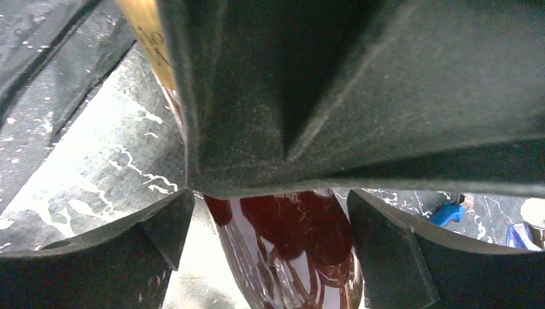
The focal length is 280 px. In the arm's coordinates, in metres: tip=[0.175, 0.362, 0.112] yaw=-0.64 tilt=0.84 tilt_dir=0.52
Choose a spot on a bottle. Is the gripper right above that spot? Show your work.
Bottle: pixel (285, 232)
Where the gripper would land: (269, 193)
Error right in the picture ≈ -0.015 m, after correcting for the viewing angle (in raw pixels, the point is right of the landing spot)
Error up in the picture ≈ -0.002 m
Picture right, in the arm's axes = (cos(yaw), sin(yaw)) = (cos(-0.64), sin(-0.64)) = (0.802, -0.597)
Picture up, in the arm's axes = (-sin(yaw), cos(yaw)) = (0.597, 0.802)
Move = error right · picture right + error up · picture up = -0.015 · (0.802, -0.597) + (-0.002) · (0.597, 0.802) = (-0.013, 0.007) m
Target = tip + move = (0.175, 0.362) + (-0.013, 0.007) = (0.162, 0.369) m
Distance to move = √((-0.013)² + 0.007²) = 0.015 m
Lined up (within 0.02 m)? 0.015 < 0.02, so yes
